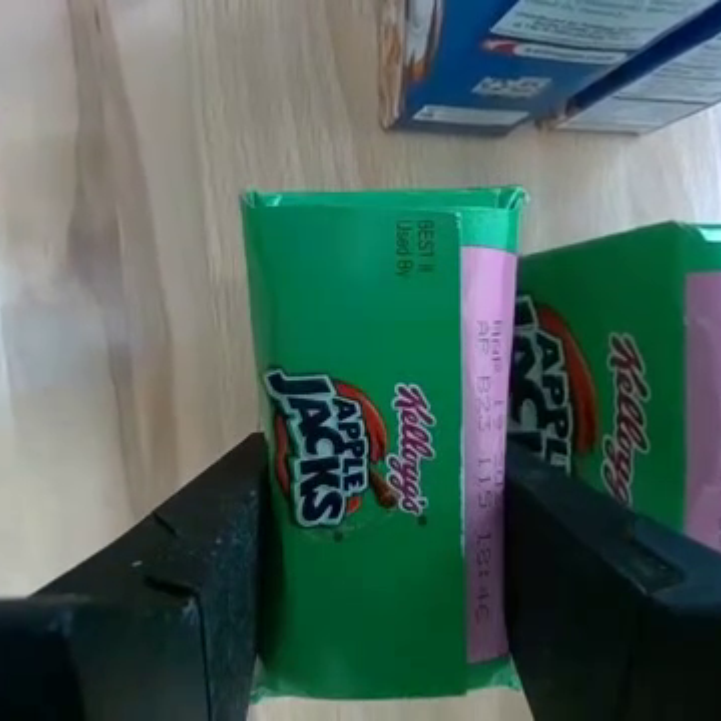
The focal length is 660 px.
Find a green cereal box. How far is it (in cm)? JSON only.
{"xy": [381, 269], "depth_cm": 8.6}
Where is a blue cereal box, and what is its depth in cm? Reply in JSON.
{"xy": [487, 61], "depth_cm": 15.7}
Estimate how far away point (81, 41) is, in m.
0.236
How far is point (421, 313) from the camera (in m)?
0.086
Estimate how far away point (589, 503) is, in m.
0.078
